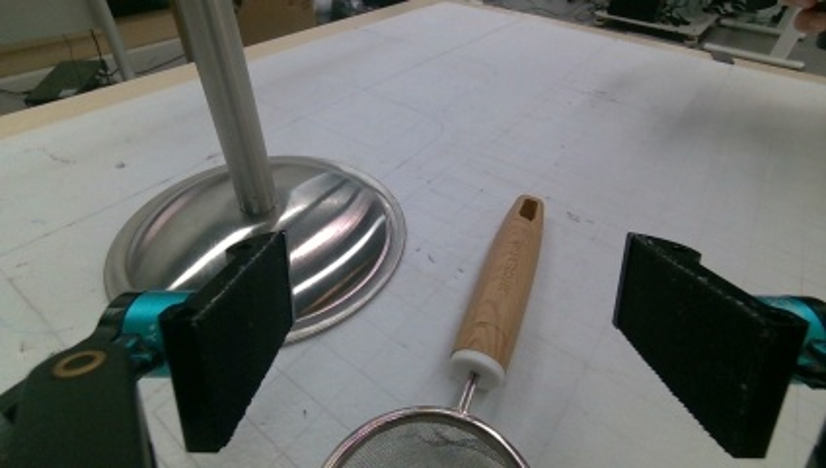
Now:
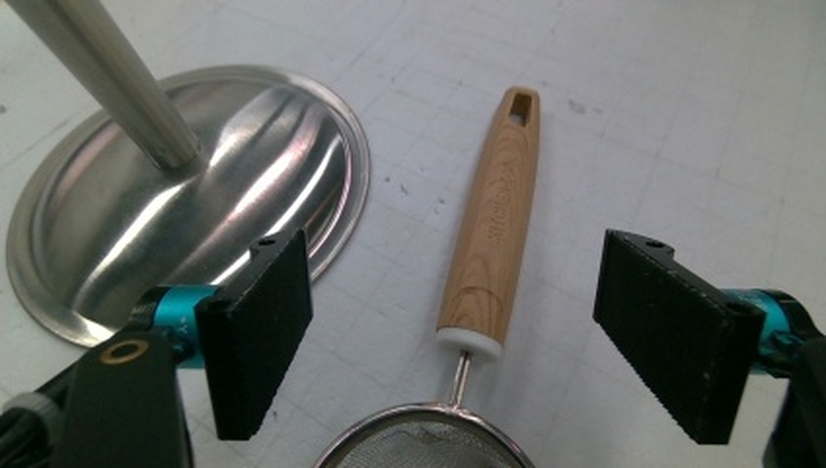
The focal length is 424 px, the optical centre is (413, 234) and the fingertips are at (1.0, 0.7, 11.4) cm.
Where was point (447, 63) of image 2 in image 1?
[472, 175]
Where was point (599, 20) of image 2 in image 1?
[592, 160]
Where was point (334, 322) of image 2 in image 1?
[362, 348]
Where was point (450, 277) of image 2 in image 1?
[465, 319]
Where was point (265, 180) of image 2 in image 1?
[323, 234]
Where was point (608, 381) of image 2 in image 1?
[594, 422]
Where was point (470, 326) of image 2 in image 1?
[480, 349]
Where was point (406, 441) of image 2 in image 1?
[415, 442]
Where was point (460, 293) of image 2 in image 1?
[473, 326]
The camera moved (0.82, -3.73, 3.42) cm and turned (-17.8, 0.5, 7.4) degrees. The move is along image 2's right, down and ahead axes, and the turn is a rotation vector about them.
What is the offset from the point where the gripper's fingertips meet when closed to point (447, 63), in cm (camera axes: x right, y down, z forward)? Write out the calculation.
Match in image 1: (472, 175)
Lens distortion: small
With the camera's turn undone = (472, 175) rotated by (17.8, -0.5, -7.4) degrees = (456, 22)
Parallax in y = 22 − 63 = -41 px
Pixels from centre = 22 − 234 = -212 px
Depth = (focal length × move down − pixels from centre × move ahead) ÷ parallax = (424 × (-3.73) − (-212) × 3.42) ÷ (-41) = (-1581.52 − (-725.04)) ÷ (-41) = -856.48 ÷ (-41) = 20.9 cm
Right of the camera = (x − centre x) × depth ÷ focal length = (447 − 413) × 20.9 ÷ 424 = 1.7 cm
Down from the camera = (y − centre y) × depth ÷ focal length = (63 − 234) × 20.9 ÷ 424 = -8.4 cm
From the fingertips = (right, down, depth) − fingertips = (1.7, -8.4, 20.9) − (1.0, 0.7, 11.4) = (0.7, -9.1, 9.5) cm
Between the fingers? no
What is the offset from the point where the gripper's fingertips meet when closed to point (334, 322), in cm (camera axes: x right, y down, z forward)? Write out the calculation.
Match in image 1: (362, 348)
Lens distortion: small
With the camera's turn undone = (362, 348) rotated by (17.8, -0.5, -7.4) degrees = (366, 220)
Parallax in y = 220 − 322 = -102 px
Pixels from centre = 220 − 234 = -14 px
Depth = (focal length × move down − pixels from centre × move ahead) ÷ parallax = (424 × (-3.73) − (-14) × 3.42) ÷ (-102) = (-1581.52 − (-47.88)) ÷ (-102) = -1533.64 ÷ (-102) = 15.0 cm
Right of the camera = (x − centre x) × depth ÷ focal length = (334 − 413) × 15.0 ÷ 424 = -2.8 cm
Down from the camera = (y − centre y) × depth ÷ focal length = (322 − 234) × 15.0 ÷ 424 = 3.1 cm
From the fingertips = (right, down, depth) − fingertips = (-2.8, 3.1, 15.0) − (1.0, 0.7, 11.4) = (-3.8, 2.4, 3.6) cm
Between the fingers? no
